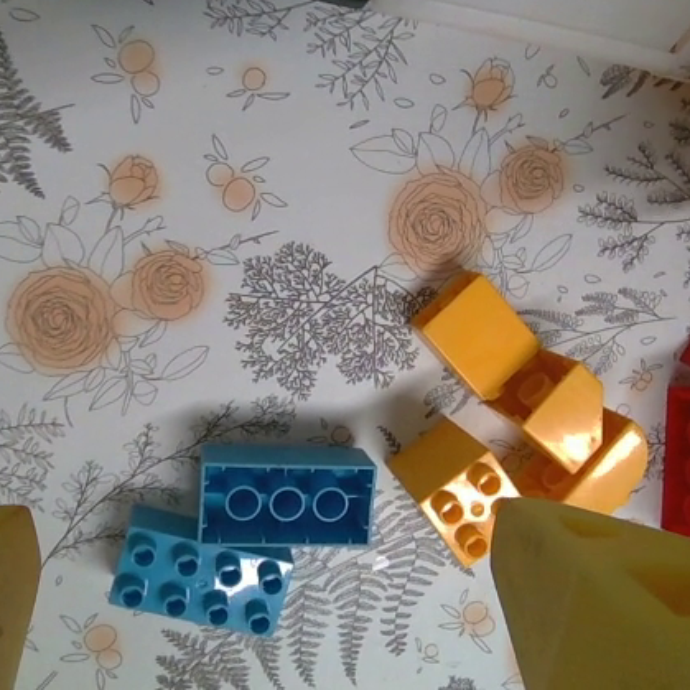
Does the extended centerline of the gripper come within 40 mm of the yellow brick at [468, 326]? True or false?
False.

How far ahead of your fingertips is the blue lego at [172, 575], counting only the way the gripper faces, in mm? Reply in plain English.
97 mm forward.

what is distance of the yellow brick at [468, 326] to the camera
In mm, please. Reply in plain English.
It's about 238 mm away.

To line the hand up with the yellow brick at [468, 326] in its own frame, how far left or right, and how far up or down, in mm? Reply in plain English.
The gripper should go 78 mm right and 43 mm down.

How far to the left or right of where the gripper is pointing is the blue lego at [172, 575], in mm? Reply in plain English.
32 mm left, roughly.

